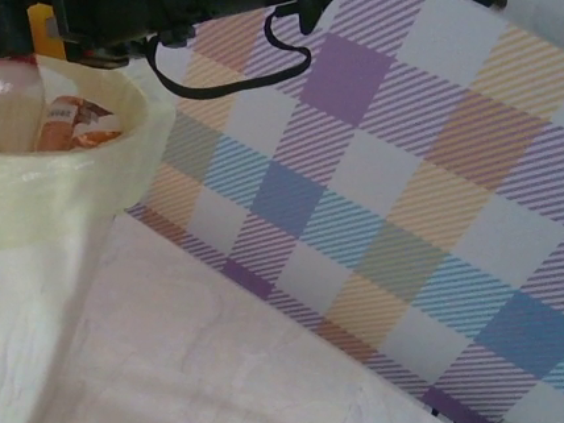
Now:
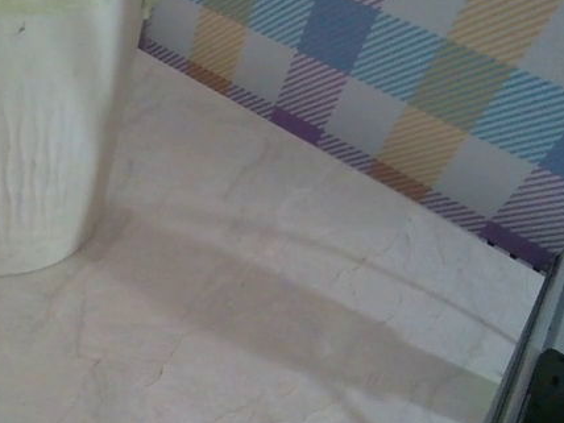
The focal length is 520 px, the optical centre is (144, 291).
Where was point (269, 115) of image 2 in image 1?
[221, 265]
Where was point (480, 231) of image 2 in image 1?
[423, 395]
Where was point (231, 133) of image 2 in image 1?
[187, 290]
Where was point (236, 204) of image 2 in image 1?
[193, 374]
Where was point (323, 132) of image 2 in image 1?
[274, 287]
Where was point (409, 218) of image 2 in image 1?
[359, 386]
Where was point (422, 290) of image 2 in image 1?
out of view
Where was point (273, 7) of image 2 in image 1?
[228, 171]
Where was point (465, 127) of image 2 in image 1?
[407, 298]
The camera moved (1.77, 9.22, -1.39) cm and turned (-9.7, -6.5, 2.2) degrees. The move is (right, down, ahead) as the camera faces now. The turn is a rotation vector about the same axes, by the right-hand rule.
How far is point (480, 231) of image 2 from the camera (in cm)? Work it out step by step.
Match in image 1: (423, 395)
Lens distortion: small
Corrected for the turn = (423, 395) rotated by (9.7, 6.5, -2.2) degrees = (501, 297)
Parallax in y = 297 − 231 = 66 px
Pixels from centre = 297 − 291 = 6 px
Depth = (focal length × move down − pixels from centre × move ahead) / parallax = (520 × 9.22 − 6 × (-1.39)) / 66 = (4794.4 − (-8.34)) / 66 = 4802.74 / 66 = 72.8 cm
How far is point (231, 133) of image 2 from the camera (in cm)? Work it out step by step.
Match in image 1: (187, 290)
Lens distortion: small
Corrected for the turn = (187, 290) rotated by (9.7, 6.5, -2.2) degrees = (247, 197)
Parallax in y = 197 − 133 = 64 px
Pixels from centre = 197 − 291 = -94 px
Depth = (focal length × move down − pixels from centre × move ahead) / parallax = (520 × 9.22 − (-94) × (-1.39)) / 64 = (4794.4 − 130.66) / 64 = 4663.74 / 64 = 72.9 cm
